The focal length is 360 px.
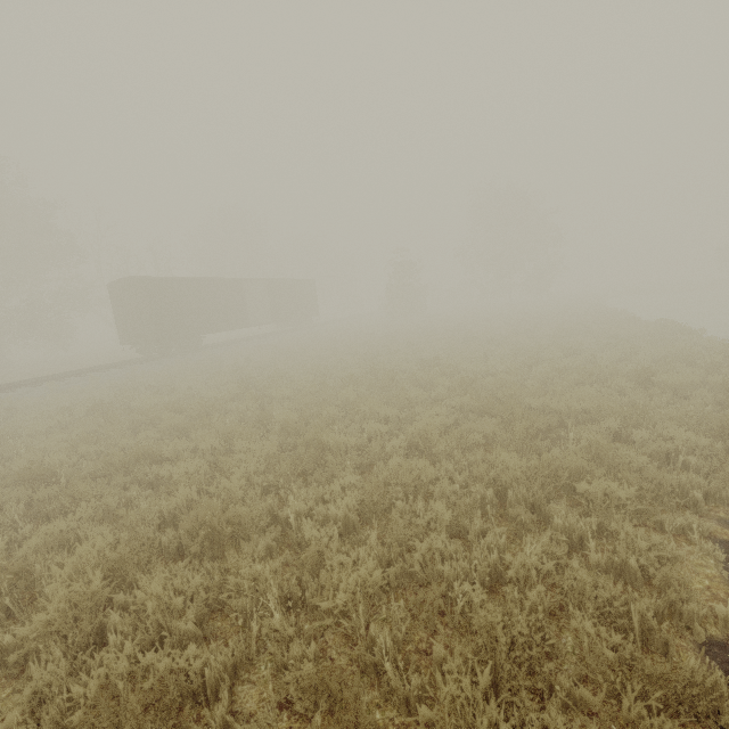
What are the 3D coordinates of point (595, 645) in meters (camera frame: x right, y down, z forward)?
(1.78, 2.17, 2.82)

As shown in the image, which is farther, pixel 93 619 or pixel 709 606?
pixel 93 619

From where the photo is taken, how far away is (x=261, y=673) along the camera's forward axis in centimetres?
310

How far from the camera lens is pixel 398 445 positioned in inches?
256

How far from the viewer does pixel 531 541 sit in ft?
12.8

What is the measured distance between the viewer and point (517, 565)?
136 inches

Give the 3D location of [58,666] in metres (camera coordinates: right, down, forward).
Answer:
(-2.58, 2.56, 3.08)

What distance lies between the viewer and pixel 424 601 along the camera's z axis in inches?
144

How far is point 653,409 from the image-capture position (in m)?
7.16

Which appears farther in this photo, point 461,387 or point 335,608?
point 461,387

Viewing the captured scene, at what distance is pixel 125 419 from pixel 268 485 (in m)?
6.45

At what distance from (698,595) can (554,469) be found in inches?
80.5

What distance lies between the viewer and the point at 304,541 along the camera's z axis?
15.0 ft

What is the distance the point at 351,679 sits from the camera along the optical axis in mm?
2977

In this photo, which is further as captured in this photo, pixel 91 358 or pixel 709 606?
pixel 91 358

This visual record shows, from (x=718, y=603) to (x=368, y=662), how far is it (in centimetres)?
320

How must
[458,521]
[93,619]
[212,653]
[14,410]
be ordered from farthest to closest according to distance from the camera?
[14,410], [458,521], [93,619], [212,653]

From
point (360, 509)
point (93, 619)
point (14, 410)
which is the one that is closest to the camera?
point (93, 619)

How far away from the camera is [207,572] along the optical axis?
4188mm

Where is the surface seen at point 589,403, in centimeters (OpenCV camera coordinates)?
(445, 78, 721)

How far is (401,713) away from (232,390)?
34.2ft

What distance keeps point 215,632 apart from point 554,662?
3.04 metres
